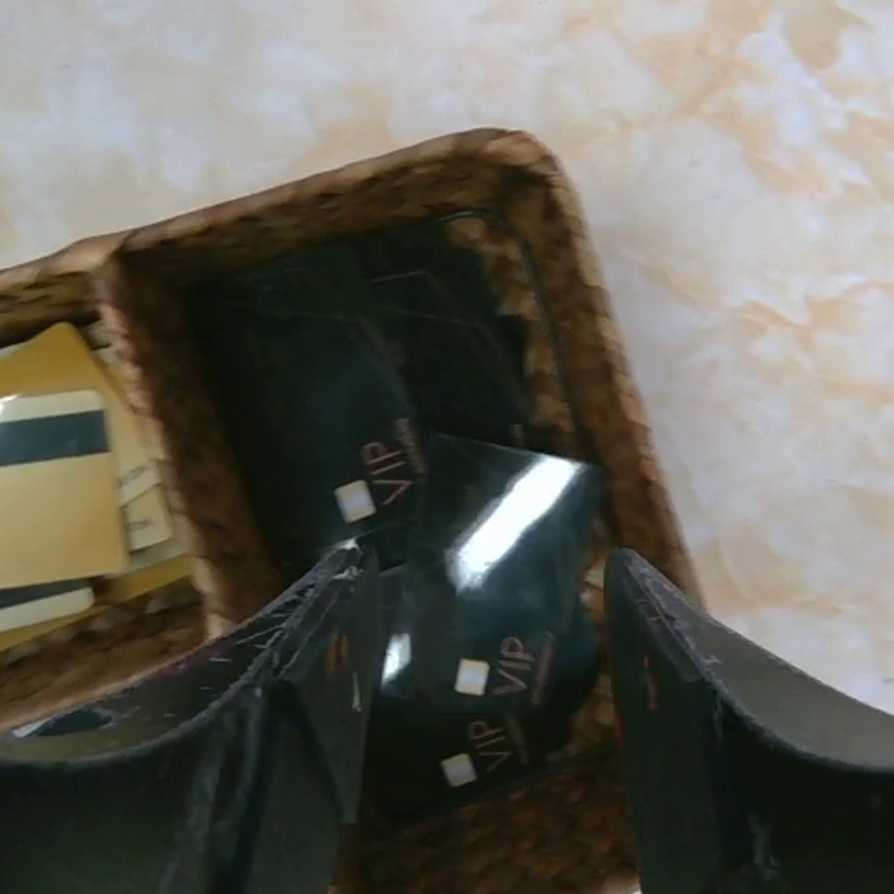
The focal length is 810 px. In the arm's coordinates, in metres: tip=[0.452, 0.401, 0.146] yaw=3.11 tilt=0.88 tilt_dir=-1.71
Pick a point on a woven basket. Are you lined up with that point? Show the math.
Woven basket: at (593, 317)
Where the gripper would land, going straight down: (451, 523)
Gap right in the picture ≈ 0.031 m
Gap up in the picture ≈ 0.054 m
Picture right, in the arm's axes = (cos(yaw), sin(yaw)) = (cos(3.11), sin(3.11)) = (-1.000, 0.032)
Picture up, in the arm's axes = (-sin(yaw), cos(yaw)) = (-0.032, -1.000)
Move = gap right * picture right + gap up * picture up = 0.031 * (-1.000, 0.032) + 0.054 * (-0.032, -1.000) = (-0.033, -0.053) m
Goal = tip + move = (0.452, 0.401) + (-0.033, -0.053) = (0.419, 0.348) m
Length of the move = sqrt((-0.033)^2 + (-0.053)^2) = 0.062 m
Lined up (within 0.02 m)? 0.062 >= 0.02, so no
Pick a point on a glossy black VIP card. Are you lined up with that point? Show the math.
Glossy black VIP card: at (507, 531)
Where the gripper would land, going straight down: (451, 523)
Gap right in the picture ≈ 0.017 m
Gap up in the picture ≈ -0.002 m
Picture right, in the arm's axes = (cos(yaw), sin(yaw)) = (cos(3.11), sin(3.11)) = (-1.000, 0.032)
Picture up, in the arm's axes = (-sin(yaw), cos(yaw)) = (-0.032, -1.000)
Move = gap right * picture right + gap up * picture up = 0.017 * (-1.000, 0.032) + (-0.002) * (-0.032, -1.000) = (-0.017, 0.003) m
Goal = tip + move = (0.452, 0.401) + (-0.017, 0.003) = (0.435, 0.404) m
Length of the move = sqrt((-0.017)^2 + 0.003^2) = 0.017 m
Lined up (within 0.02 m)? 0.017 < 0.02, so yes
